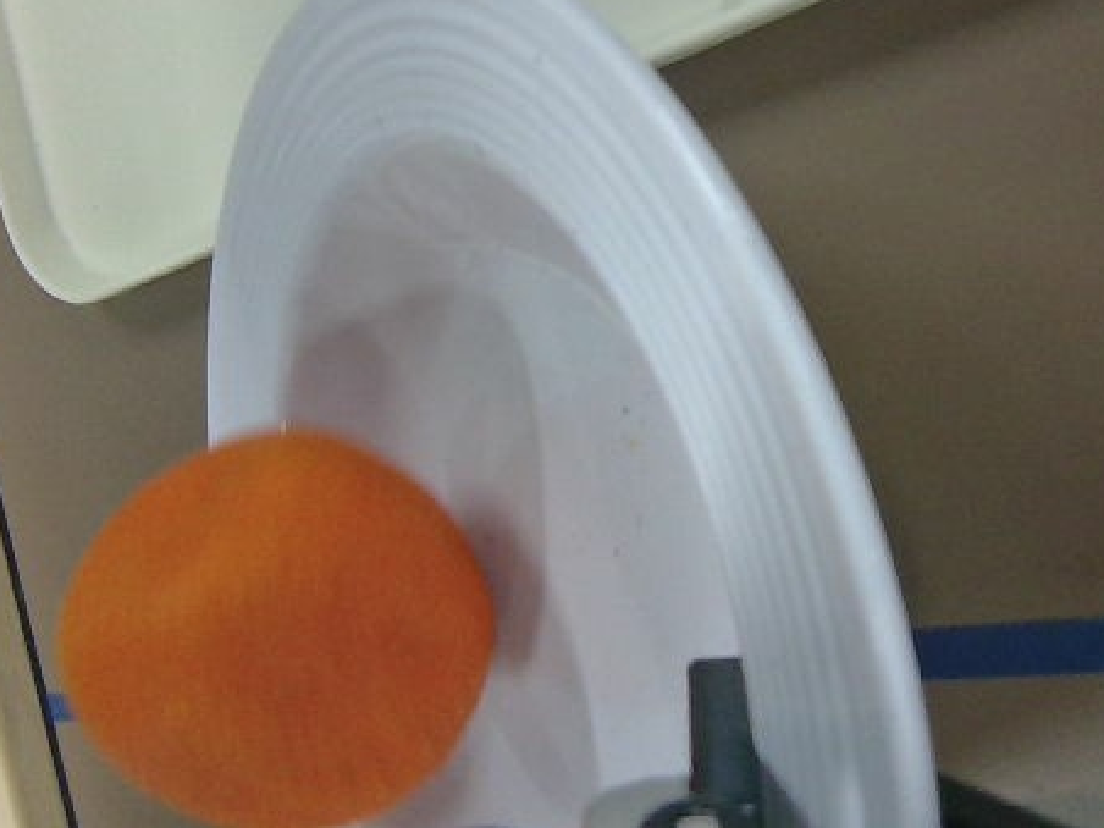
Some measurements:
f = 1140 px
The z-distance from the camera to the plate at x=492, y=262 is 21.1 centimetres.
To grasp the orange at x=282, y=614, the gripper must open about 8.4 centimetres.
Along the camera's viewing axis, the orange at x=282, y=614 is 22.0 centimetres out.
